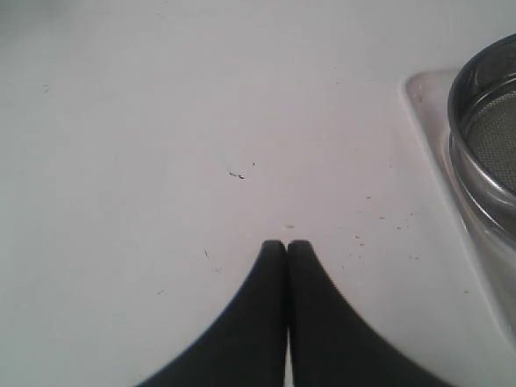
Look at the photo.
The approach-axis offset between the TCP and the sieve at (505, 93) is 23.0 centimeters.
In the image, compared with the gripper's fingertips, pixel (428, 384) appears lower.
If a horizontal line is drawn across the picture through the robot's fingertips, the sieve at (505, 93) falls above it.
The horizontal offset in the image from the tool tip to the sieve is 17.2 centimeters right.
